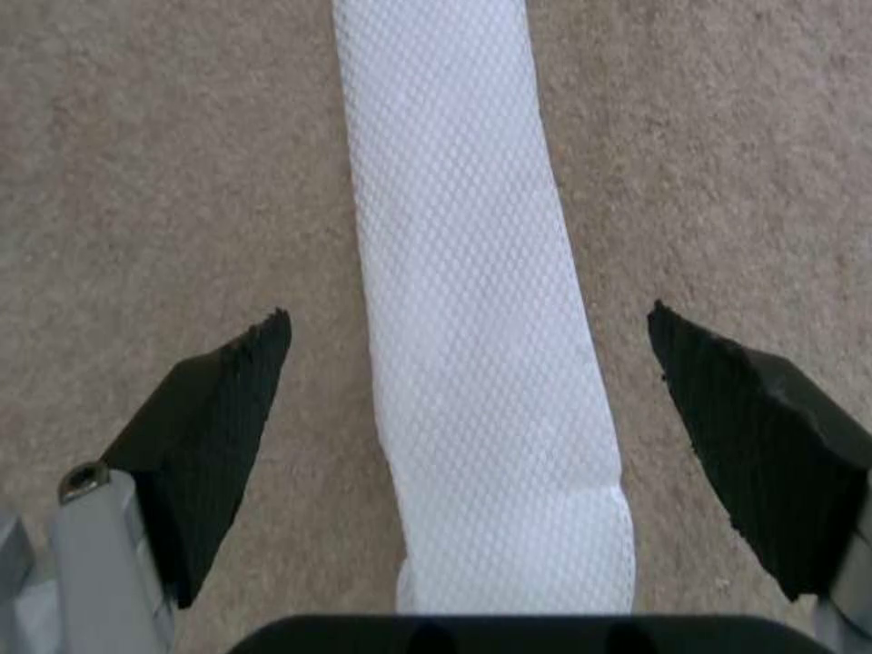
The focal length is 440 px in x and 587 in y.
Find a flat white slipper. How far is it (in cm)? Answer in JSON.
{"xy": [480, 299], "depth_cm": 20.0}
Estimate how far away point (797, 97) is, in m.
0.233
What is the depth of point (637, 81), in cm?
22.6
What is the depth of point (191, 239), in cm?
19.6
